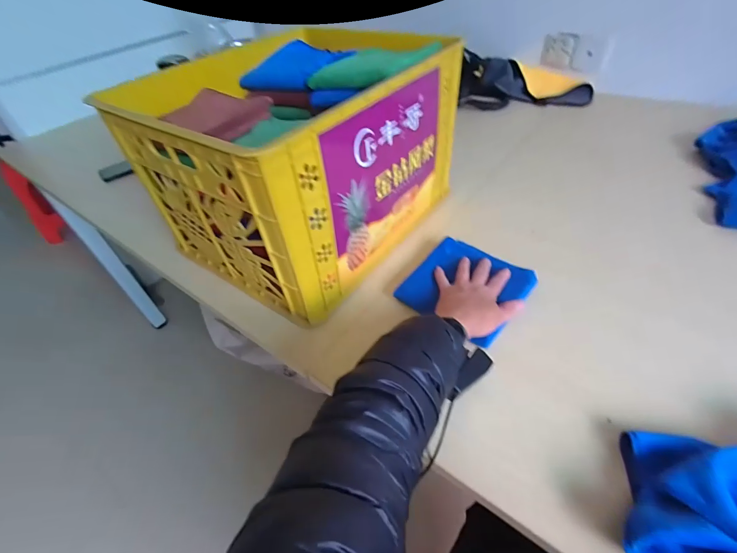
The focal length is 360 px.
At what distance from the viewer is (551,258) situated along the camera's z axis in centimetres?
67.2

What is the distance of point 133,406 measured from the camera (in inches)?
16.97

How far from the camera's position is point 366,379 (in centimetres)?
33.1

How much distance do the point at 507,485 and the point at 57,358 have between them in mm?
456

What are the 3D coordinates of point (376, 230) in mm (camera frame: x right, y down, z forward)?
(13, -77, 600)

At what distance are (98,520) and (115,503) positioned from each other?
2.1 centimetres

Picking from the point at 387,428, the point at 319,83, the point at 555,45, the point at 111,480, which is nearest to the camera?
the point at 387,428

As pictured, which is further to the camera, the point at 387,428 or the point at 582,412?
the point at 582,412

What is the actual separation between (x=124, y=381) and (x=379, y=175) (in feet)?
1.38

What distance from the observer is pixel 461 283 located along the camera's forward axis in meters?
0.54

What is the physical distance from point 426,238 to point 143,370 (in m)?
0.49

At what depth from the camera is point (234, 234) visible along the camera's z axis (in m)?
0.59

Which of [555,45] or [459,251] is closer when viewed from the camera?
[459,251]

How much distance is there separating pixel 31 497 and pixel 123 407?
0.367 feet

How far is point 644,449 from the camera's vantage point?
37.5cm

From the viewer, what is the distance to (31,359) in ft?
0.97

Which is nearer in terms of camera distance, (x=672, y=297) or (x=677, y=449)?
(x=677, y=449)

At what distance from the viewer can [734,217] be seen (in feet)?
2.12

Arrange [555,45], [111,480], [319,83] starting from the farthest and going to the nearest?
[555,45] → [319,83] → [111,480]

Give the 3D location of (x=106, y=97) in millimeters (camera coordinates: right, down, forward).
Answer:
(-409, -279, 563)

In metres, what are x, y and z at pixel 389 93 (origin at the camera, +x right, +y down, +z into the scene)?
(0.028, -0.245, 0.484)

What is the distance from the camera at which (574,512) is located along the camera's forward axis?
35.6cm

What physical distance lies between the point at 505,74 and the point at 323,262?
1100mm
